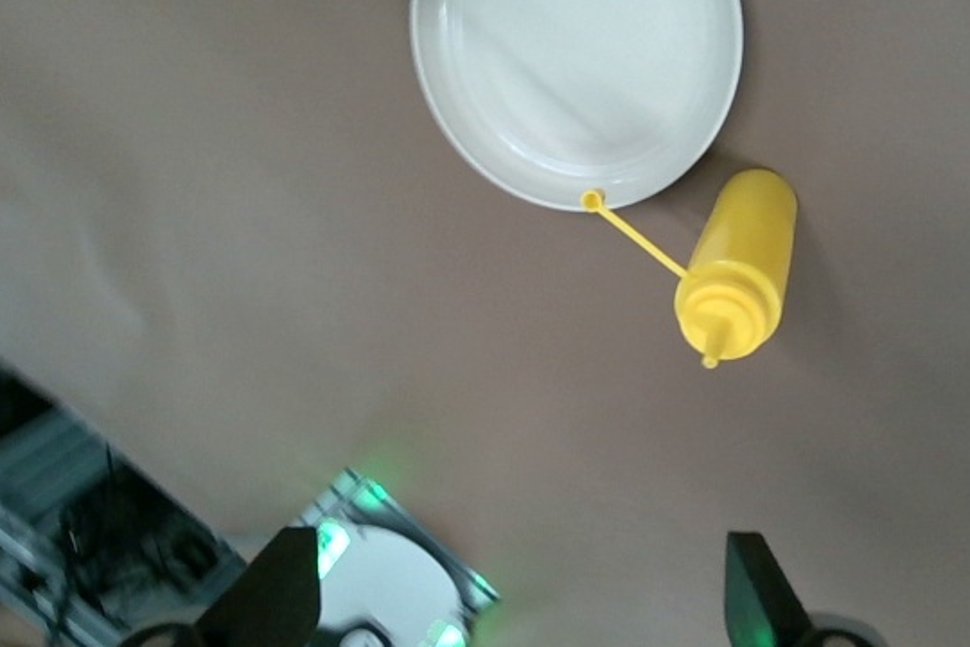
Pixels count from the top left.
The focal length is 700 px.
range to the beige plate @ column 579, row 31: 16.2 inches
sideways move to the beige plate @ column 579, row 31: right 0.7 inches
the bottle @ column 740, row 265 forward distance from tips along the gripper's pointing direction: 5.9 inches
gripper-frame up/down to the bottle @ column 740, row 265: up 2.2 inches
wrist image vertical delta from the gripper's centerline to the beige plate @ column 579, row 31: up 7.3 inches
